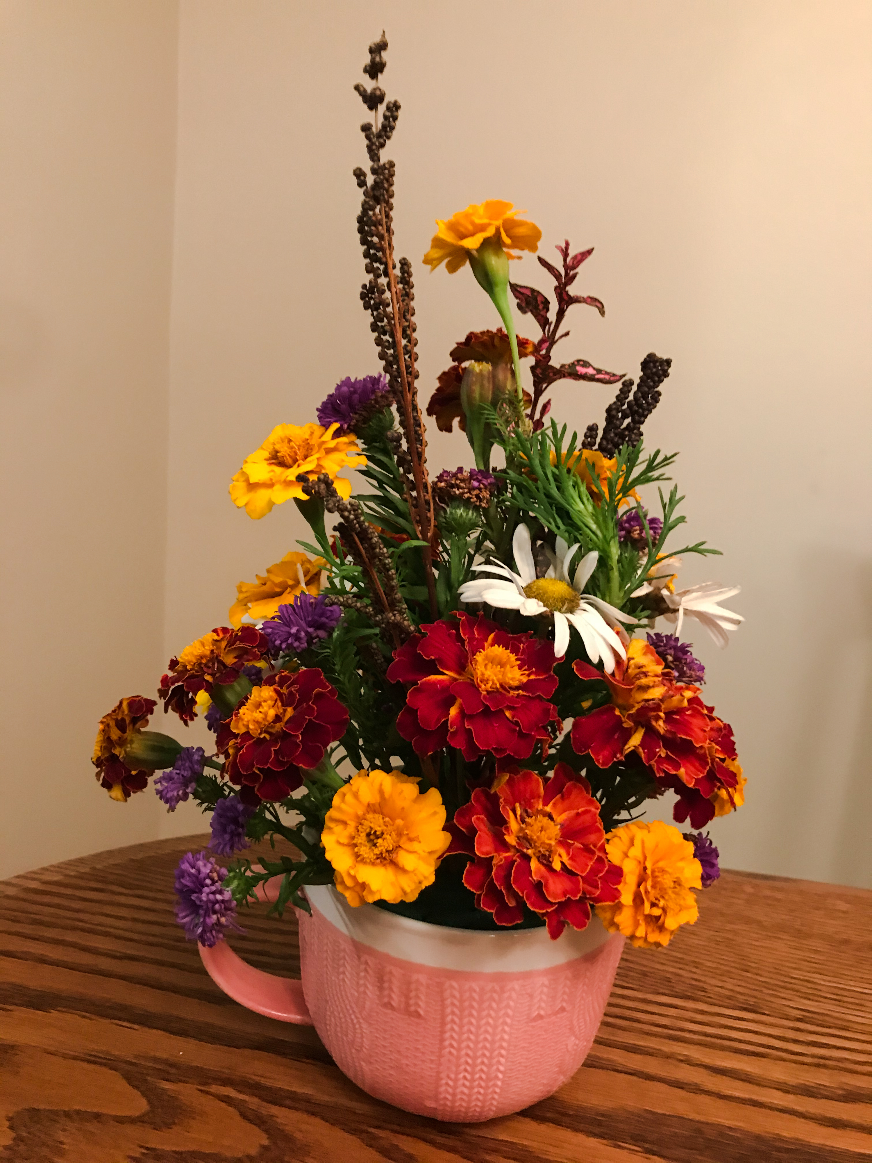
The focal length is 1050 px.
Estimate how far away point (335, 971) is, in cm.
34.9
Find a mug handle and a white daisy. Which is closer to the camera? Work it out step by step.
Mug handle: at (256, 979), depth ≈ 39.5 cm
White daisy: at (552, 597), depth ≈ 32.4 cm
Compare the depths: 32.4 < 39.5
Closer: white daisy
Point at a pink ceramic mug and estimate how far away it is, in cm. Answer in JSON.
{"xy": [437, 1004], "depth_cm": 32.9}
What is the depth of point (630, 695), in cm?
31.5
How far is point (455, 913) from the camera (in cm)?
35.4
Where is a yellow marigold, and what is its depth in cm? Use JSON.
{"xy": [291, 464], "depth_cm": 34.7}
